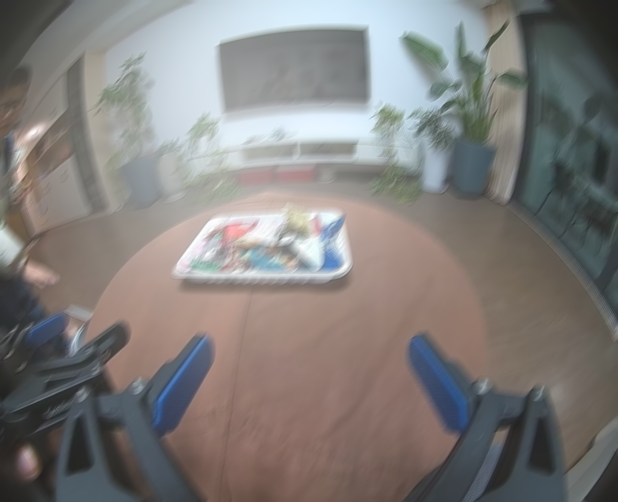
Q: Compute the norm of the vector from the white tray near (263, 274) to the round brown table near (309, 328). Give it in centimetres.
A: 10.4 cm
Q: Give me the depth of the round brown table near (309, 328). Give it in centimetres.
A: 29.3 cm
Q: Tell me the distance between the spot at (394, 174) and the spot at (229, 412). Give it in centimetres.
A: 204.2 cm
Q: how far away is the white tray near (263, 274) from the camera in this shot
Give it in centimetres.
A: 33.7 cm
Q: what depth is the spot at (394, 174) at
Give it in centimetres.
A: 182.3 cm
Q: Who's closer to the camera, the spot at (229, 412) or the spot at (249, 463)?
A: the spot at (249, 463)
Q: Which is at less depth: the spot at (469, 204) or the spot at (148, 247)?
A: the spot at (148, 247)
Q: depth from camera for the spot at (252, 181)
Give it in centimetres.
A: 216.1 cm
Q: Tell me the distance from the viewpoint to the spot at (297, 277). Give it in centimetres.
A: 33.6 cm
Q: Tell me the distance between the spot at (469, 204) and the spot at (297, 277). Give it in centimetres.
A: 219.6 cm
